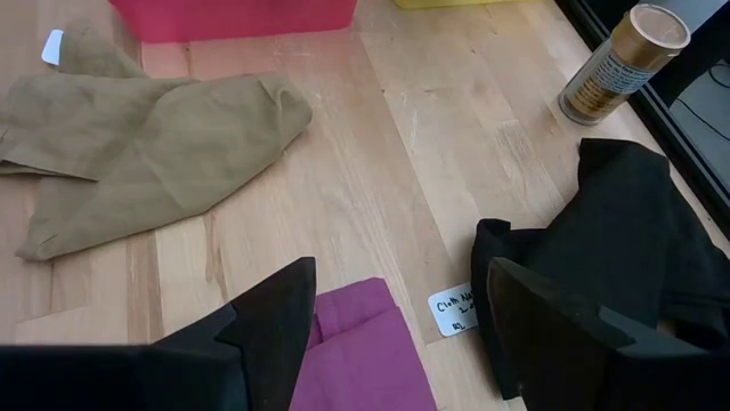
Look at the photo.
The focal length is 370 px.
(1) In which direction and by how much should the end effector translate sideways to align with the black cloth @ (624,250)?
Solution: right 20.6 centimeters
(2) In which direction and by how much should the end effector translate sideways to align with the purple cloth @ (361,375)?
Solution: left 1.6 centimeters
(3) In which direction and by how much should the end effector translate sideways to align with the khaki cloth @ (143,146)?
Solution: left 19.2 centimeters
(4) In which direction and by how much should the end effector translate sideways to align with the tan cylinder @ (650,35)?
Solution: right 24.8 centimeters
(5) In which direction and by how much should the end effector translate sideways to align with the white tag @ (452,301)?
Solution: right 5.9 centimeters
(6) Along the approach vector, what's the offset from the TCP to the purple cloth @ (361,375)?
Solution: 9.2 centimeters
(7) Find the depth of the tan cylinder @ (650,35).
Solution: 33.7 centimeters
(8) How far does the black cloth @ (624,250) lie from the point of view of this shot?
Solution: 31.1 centimeters
